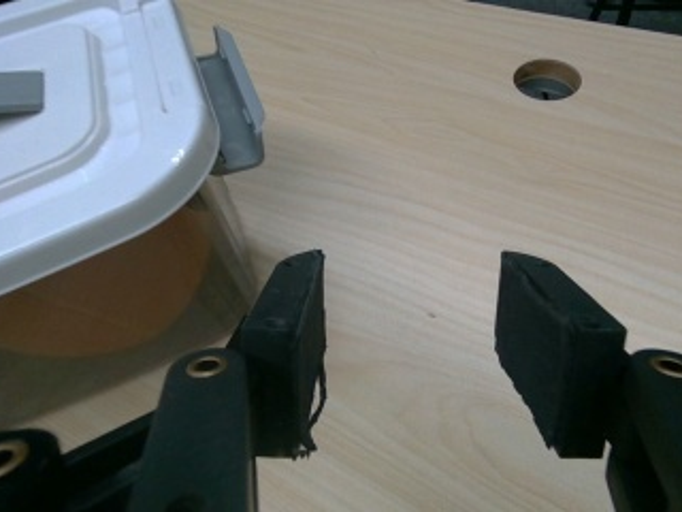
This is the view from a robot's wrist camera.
[request] please estimate depth for the point at 523,380
Give it in mm. Return JSON.
[reply] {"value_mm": 87}
[request] closer to camera: the box near 50,161 or the grey latch near 233,101? Return JSON.
[reply] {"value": "box"}
[request] Looking at this photo, what's the depth of the point at 474,188 in mm? Return JSON.
[reply] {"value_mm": 300}
